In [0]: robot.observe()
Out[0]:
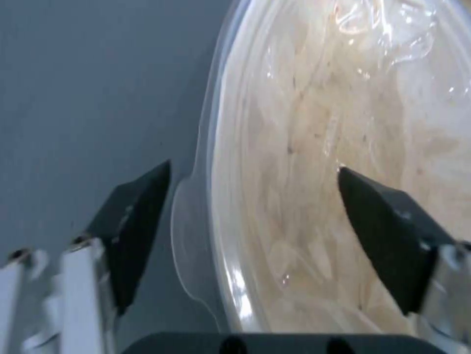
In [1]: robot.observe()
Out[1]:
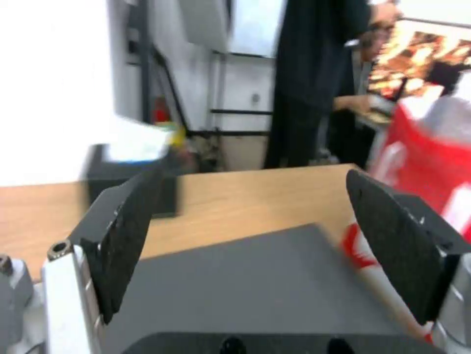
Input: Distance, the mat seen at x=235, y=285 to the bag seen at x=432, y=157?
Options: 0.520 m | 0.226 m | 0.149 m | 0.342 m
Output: 0.342 m
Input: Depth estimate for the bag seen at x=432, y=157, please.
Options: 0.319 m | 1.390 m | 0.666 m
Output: 0.319 m
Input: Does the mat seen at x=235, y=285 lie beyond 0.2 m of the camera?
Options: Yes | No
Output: Yes
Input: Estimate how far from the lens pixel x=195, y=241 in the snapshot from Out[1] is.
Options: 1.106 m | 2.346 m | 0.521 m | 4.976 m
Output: 0.521 m
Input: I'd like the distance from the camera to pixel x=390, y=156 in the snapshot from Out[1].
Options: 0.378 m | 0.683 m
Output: 0.378 m
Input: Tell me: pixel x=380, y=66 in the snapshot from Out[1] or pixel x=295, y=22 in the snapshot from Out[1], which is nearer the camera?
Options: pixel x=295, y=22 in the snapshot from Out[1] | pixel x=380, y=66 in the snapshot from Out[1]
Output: pixel x=295, y=22 in the snapshot from Out[1]
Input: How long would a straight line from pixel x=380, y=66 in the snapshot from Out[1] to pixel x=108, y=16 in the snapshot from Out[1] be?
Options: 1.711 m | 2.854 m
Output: 1.711 m
